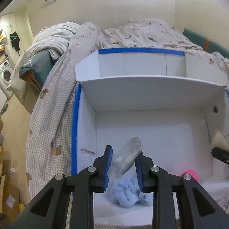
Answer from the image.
From where the picture was taken, the point at x=135, y=210 is about 12.7 cm away.
By my estimate, the divider located at x=152, y=81 is 17.5 cm from the camera.
For the point at x=127, y=188 versus the point at x=148, y=113, the deeper object is the point at x=148, y=113.
The distance from the divider located at x=152, y=81 to the white box located at x=152, y=91 is 3.2 cm.
Compared with the point at x=168, y=85, the point at x=111, y=133 is farther from the lens by 8.1 cm.
